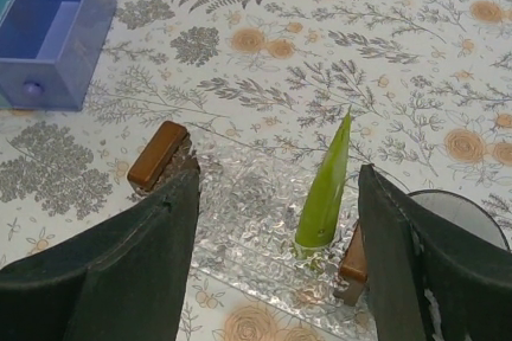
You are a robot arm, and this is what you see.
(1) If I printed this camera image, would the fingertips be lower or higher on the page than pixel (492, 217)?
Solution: higher
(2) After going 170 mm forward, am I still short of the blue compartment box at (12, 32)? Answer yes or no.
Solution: yes
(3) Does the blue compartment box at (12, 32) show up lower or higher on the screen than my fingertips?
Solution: higher
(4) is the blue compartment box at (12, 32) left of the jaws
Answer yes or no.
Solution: yes
